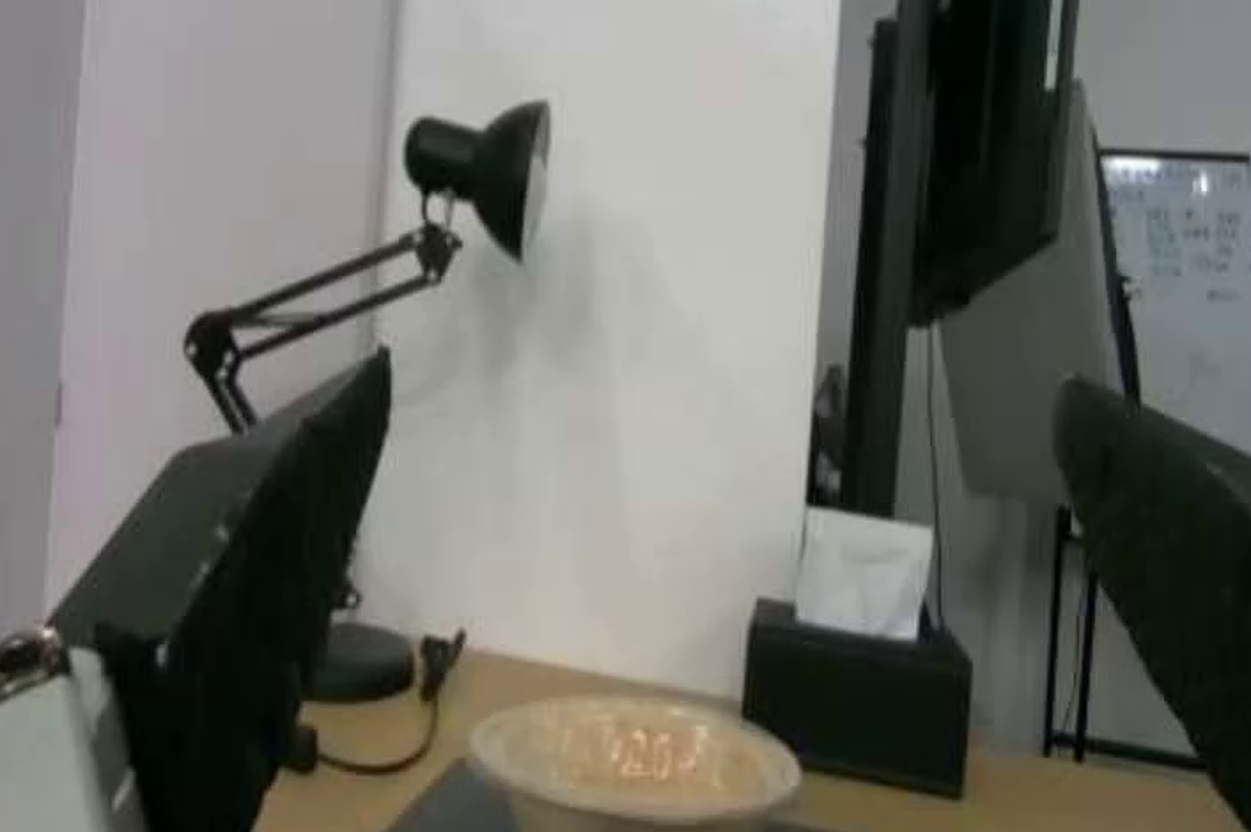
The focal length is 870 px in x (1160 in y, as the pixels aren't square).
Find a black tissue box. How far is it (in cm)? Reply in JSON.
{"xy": [863, 707], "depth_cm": 76.7}
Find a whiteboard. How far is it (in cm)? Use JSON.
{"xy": [1205, 223], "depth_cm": 262.0}
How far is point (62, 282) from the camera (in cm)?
106.1
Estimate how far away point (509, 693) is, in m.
0.875
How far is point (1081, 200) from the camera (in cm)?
170.2
